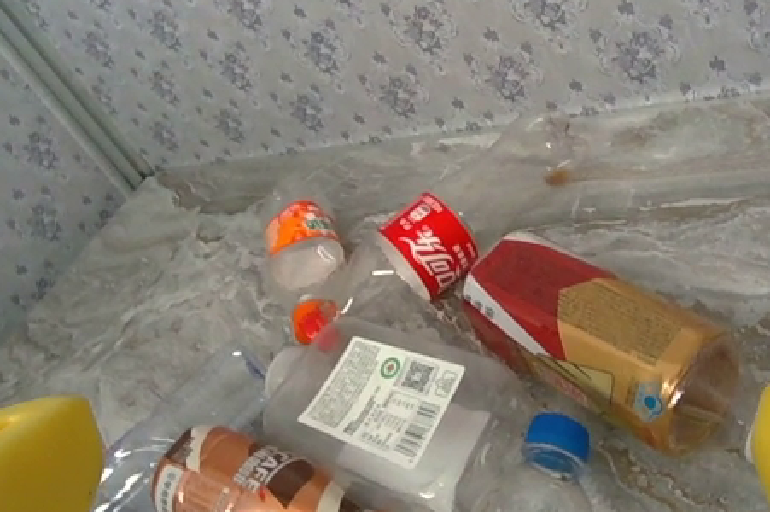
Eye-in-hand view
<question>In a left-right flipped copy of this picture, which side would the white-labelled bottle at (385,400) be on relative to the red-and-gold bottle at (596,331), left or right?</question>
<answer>Right</answer>
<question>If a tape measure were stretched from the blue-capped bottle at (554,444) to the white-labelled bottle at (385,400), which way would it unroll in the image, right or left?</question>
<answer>Left</answer>
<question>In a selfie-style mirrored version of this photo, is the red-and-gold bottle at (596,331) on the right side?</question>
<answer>No</answer>
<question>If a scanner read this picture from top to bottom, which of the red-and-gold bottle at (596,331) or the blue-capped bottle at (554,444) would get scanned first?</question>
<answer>The red-and-gold bottle</answer>
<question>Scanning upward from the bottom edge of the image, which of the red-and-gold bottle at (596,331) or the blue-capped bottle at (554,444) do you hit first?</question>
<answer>The blue-capped bottle</answer>
